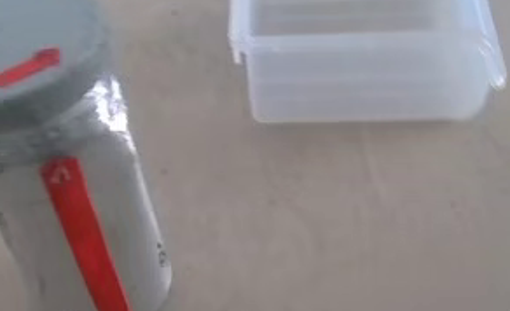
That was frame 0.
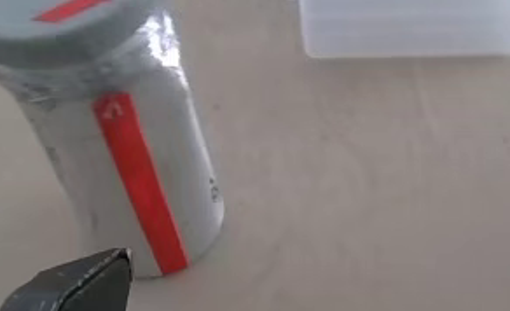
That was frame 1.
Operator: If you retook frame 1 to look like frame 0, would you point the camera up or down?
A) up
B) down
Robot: A
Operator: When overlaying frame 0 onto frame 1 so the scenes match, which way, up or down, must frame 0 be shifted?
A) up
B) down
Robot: A
